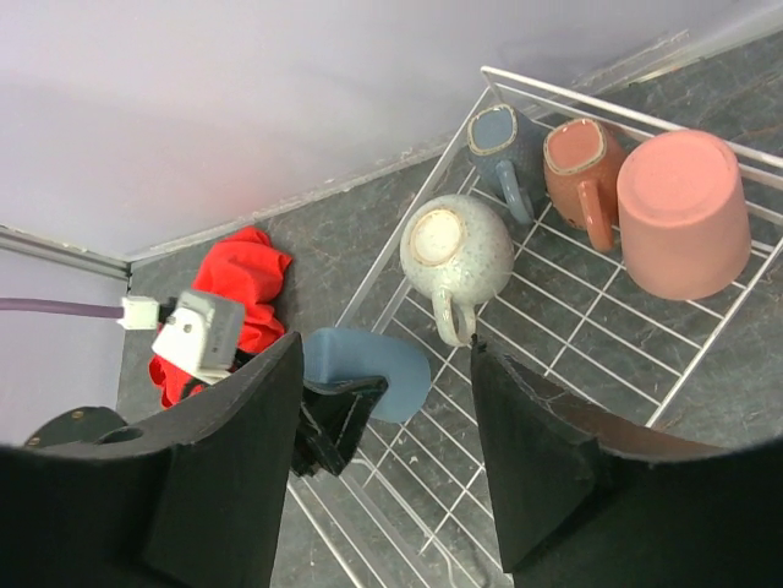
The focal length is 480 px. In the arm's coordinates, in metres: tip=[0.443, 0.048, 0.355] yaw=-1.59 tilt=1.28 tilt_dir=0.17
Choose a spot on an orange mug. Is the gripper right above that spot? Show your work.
Orange mug: at (683, 211)
Spot straight below the gripper: (592, 422)
Offset right in the image ≈ 0.093 m
Offset up in the image ≈ 0.097 m
Image right, in the arm's axes = (cos(yaw), sin(yaw)) = (cos(-1.59), sin(-1.59)) = (-0.019, -1.000)
Image up, in the arm's axes = (-sin(yaw), cos(yaw)) = (1.000, -0.019)
Move = offset right × image right + offset up × image up = 0.093 × (-0.019, -1.000) + 0.097 × (1.000, -0.019) = (0.095, -0.095) m
New position = tip + move = (0.443, 0.048) + (0.095, -0.095) = (0.538, -0.047) m
Length of the move = √(0.095² + (-0.095)²) = 0.134 m
Lined up (within 0.02 m)? 0.134 ≥ 0.02, so no
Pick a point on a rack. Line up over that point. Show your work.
Rack: at (571, 315)
Spot straight below the gripper: (592, 422)
Offset right in the image ≈ -0.005 m
Offset up in the image ≈ 0.098 m
Image right, in the arm's axes = (cos(yaw), sin(yaw)) = (cos(-1.59), sin(-1.59)) = (-0.019, -1.000)
Image up, in the arm's axes = (-sin(yaw), cos(yaw)) = (1.000, -0.019)
Move = offset right × image right + offset up × image up = -0.005 × (-0.019, -1.000) + 0.098 × (1.000, -0.019) = (0.098, 0.003) m
New position = tip + move = (0.443, 0.048) + (0.098, 0.003) = (0.541, 0.051) m
Length of the move = √(0.098² + 0.003²) = 0.098 m
Lined up to begin with (within 0.02 m)? 0.098 ≥ 0.02, so no
